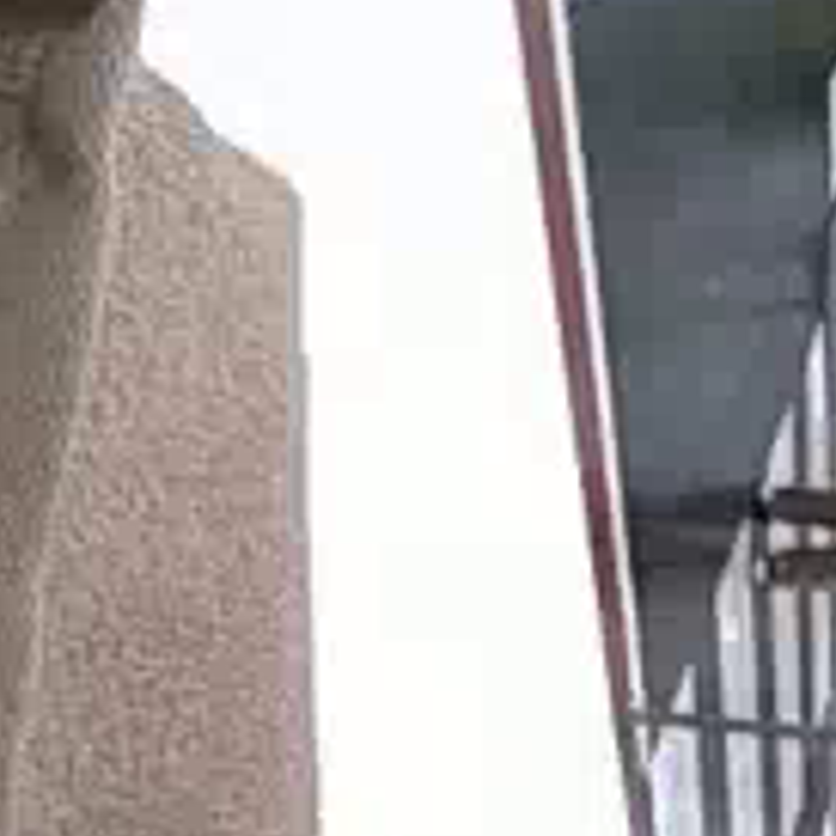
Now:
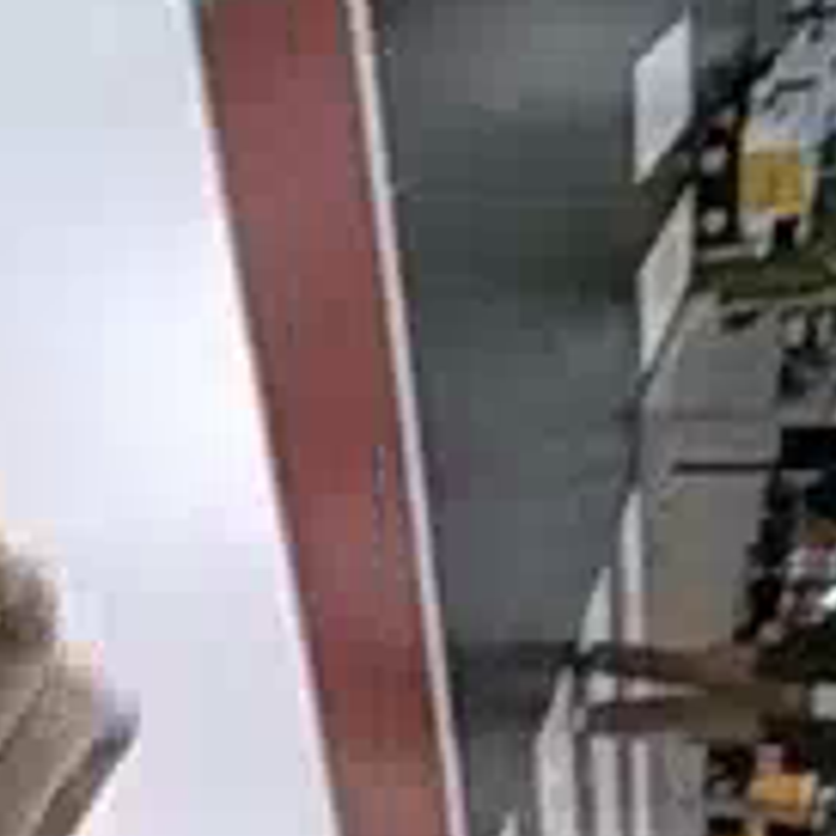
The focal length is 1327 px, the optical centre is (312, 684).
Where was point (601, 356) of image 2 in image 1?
[787, 178]
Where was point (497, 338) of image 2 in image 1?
[677, 158]
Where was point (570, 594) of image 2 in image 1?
[753, 438]
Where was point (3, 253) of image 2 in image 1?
out of view
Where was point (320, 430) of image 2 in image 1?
hidden
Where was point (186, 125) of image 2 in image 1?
out of view
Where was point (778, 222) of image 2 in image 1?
out of view
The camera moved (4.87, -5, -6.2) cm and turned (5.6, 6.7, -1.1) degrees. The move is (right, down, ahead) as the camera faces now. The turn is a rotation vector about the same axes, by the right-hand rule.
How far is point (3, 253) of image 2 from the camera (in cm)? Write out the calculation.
Match in image 1: out of view, so can't triangulate
Depth by eye ≈ 41.4 cm
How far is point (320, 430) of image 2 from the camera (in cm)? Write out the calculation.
Match in image 1: hidden, so can't triangulate
Depth by eye ≈ 291.8 cm
